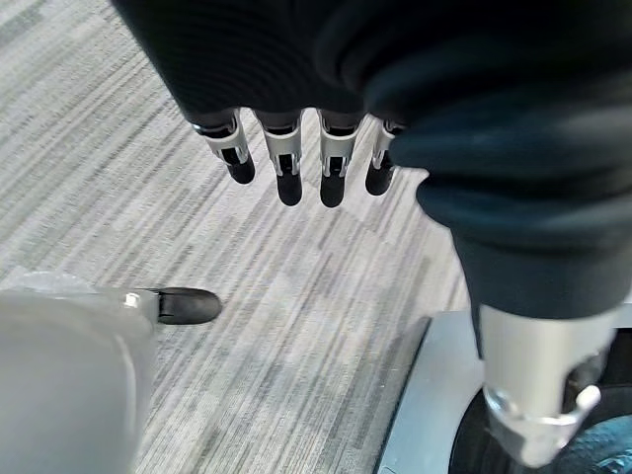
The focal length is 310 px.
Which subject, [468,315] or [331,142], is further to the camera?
[468,315]

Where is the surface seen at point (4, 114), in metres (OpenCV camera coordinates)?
(-0.524, -0.234, 0.501)

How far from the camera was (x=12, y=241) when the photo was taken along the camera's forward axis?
47.9cm

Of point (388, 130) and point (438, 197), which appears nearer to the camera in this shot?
point (438, 197)

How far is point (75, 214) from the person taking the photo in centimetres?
51.5

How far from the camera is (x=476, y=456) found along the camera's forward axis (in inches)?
17.96

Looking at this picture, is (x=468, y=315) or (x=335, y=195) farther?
(x=468, y=315)

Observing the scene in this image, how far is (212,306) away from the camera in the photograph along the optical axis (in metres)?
0.556

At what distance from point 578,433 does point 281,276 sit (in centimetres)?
50.5

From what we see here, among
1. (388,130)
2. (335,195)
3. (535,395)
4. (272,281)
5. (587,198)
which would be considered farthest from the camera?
(272,281)

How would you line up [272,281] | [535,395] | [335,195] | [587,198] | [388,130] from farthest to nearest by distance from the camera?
[272,281]
[335,195]
[388,130]
[535,395]
[587,198]

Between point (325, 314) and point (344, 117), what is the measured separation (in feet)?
1.878

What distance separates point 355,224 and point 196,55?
0.655m

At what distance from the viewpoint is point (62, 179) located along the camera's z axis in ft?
1.697

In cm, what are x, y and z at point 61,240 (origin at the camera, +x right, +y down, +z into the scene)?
(-42.2, -2.5, 50.2)

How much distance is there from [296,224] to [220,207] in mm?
155

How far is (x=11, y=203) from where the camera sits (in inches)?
19.16

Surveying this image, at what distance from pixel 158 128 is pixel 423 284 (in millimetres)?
664

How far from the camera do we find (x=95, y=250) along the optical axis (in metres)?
0.515

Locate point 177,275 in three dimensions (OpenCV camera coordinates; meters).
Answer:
(-0.259, 0.035, 0.551)

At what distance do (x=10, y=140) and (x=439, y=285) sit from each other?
2.949ft

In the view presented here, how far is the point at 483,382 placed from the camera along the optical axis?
540 millimetres

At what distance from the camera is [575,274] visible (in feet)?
0.192
